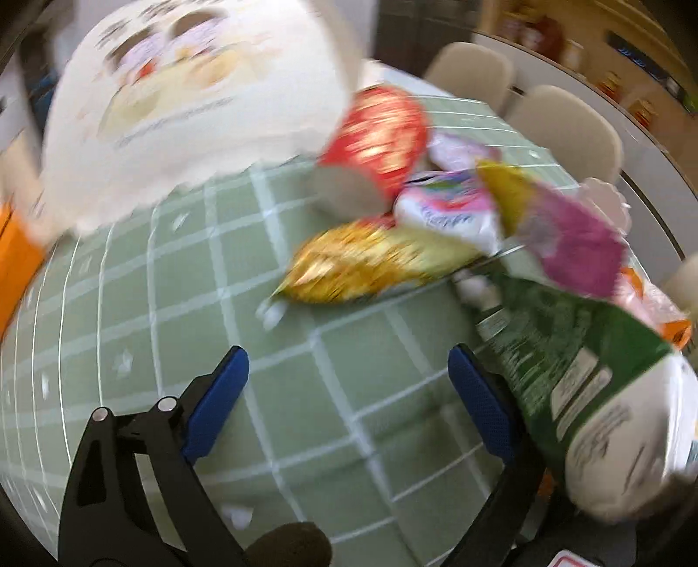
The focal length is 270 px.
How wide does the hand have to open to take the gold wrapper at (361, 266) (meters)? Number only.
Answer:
0.038
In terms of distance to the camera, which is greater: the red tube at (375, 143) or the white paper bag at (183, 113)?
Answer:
white paper bag
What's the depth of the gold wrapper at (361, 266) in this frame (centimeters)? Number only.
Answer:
12.2
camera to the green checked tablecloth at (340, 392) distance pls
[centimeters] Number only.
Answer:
11.8
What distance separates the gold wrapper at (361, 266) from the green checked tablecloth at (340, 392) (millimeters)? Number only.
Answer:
60
